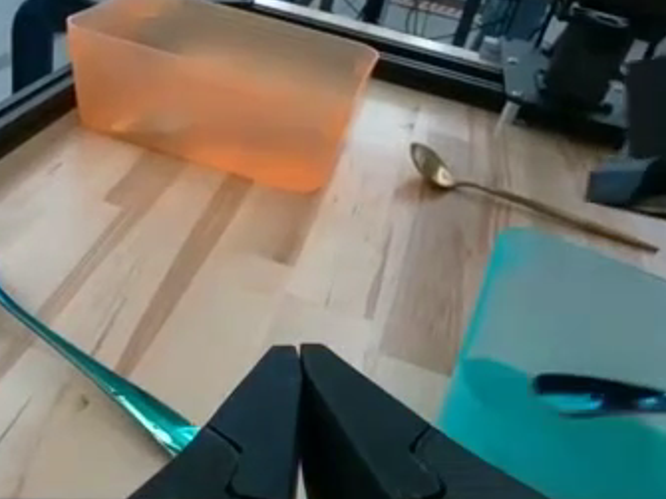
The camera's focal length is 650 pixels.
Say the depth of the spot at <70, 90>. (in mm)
424 mm.
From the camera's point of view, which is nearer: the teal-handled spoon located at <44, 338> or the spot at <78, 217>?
The teal-handled spoon located at <44, 338>.
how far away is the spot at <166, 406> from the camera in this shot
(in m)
0.242 m.
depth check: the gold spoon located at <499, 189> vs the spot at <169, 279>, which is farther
The gold spoon located at <499, 189>.
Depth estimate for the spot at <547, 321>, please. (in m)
0.310 m.
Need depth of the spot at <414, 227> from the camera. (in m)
0.411 m.
